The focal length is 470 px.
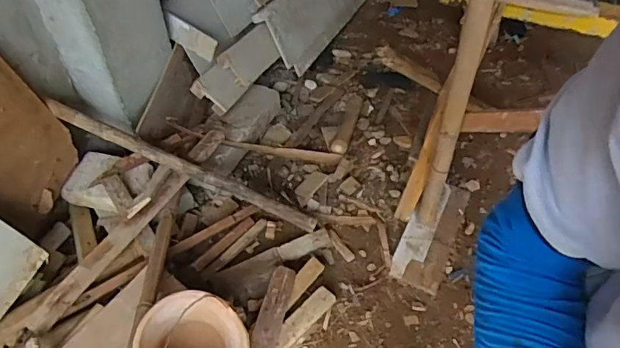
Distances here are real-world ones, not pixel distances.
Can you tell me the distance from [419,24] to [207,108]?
1.42m

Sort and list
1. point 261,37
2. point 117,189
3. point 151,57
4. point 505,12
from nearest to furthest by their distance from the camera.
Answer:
1. point 505,12
2. point 117,189
3. point 151,57
4. point 261,37

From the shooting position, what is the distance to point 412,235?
5.256ft

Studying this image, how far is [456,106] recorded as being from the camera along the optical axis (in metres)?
1.33

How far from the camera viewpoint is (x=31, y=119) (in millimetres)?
1491

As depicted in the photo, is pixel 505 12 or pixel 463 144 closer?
pixel 505 12

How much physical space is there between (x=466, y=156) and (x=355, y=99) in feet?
1.86

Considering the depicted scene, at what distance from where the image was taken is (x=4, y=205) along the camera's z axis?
4.794 feet

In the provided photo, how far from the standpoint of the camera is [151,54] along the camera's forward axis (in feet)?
6.04

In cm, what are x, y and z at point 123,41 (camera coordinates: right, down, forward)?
(-67.9, -48.1, 169.2)

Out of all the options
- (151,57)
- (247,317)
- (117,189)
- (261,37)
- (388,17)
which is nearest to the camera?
(247,317)

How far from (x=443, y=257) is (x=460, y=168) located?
1.770 ft

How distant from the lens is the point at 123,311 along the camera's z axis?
4.368 feet

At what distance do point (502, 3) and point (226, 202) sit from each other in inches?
43.36

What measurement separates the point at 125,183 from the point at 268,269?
22.24 inches

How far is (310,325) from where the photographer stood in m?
1.37

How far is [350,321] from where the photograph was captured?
1403 mm

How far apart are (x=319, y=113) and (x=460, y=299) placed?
3.392 ft

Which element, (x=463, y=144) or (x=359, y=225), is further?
(x=463, y=144)

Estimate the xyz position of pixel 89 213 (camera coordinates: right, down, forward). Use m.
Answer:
(-0.764, 0.137, 1.618)

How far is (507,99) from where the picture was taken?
7.038 ft

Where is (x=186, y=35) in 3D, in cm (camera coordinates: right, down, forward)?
(-51.0, -57.4, 193.0)

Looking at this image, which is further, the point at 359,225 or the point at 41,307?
the point at 359,225
